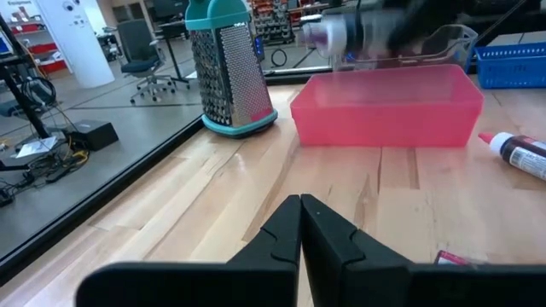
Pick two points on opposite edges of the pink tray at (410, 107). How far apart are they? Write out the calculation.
Real size ≈ 24.7 cm
Edge pixels: (291, 105), (482, 105)
Size in the image = 482 - 291 = 191 px
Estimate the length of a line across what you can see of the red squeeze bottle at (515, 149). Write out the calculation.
Real size ≈ 3.4 cm
Edge pixels: (509, 163), (522, 135)
Size in the image = sqrt((522 - 509)^2 + (163 - 135)^2) = 31 px
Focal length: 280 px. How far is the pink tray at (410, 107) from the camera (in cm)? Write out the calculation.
Distance = focal length * real size / size in the image = 280 * 24.7 / 191 = 36.2 cm
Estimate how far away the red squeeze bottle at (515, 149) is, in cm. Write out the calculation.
Distance = focal length * real size / size in the image = 280 * 3.4 / 31 = 30.7 cm
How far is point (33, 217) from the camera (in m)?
2.023
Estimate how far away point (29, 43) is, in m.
4.577
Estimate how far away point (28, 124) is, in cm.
359.2
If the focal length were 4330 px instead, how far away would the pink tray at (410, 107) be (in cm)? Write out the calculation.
Distance = focal length * real size / size in the image = 4330 * 24.7 / 191 = 560.0 cm
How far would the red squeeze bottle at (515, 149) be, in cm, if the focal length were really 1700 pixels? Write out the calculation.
Distance = focal length * real size / size in the image = 1700 * 3.4 / 31 = 186.5 cm
